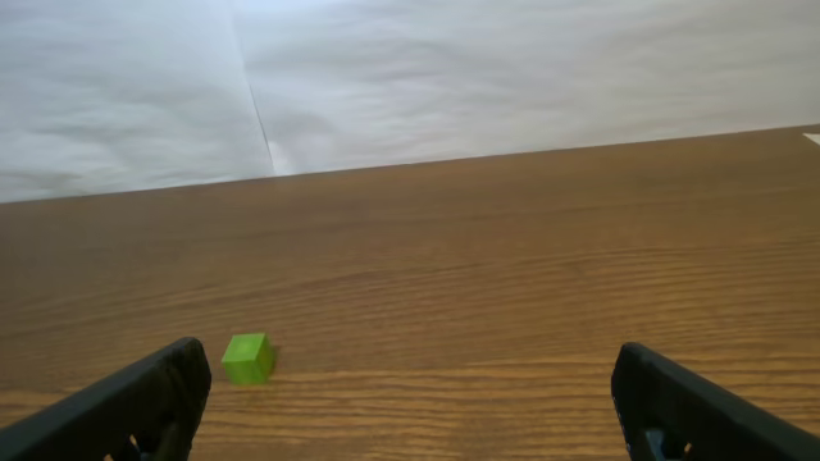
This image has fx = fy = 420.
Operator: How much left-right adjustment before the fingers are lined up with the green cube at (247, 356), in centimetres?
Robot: Left: 12.4 centimetres.
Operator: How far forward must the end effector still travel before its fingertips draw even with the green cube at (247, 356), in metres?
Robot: 0.159 metres.
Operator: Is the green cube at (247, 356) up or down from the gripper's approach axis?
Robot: Down.
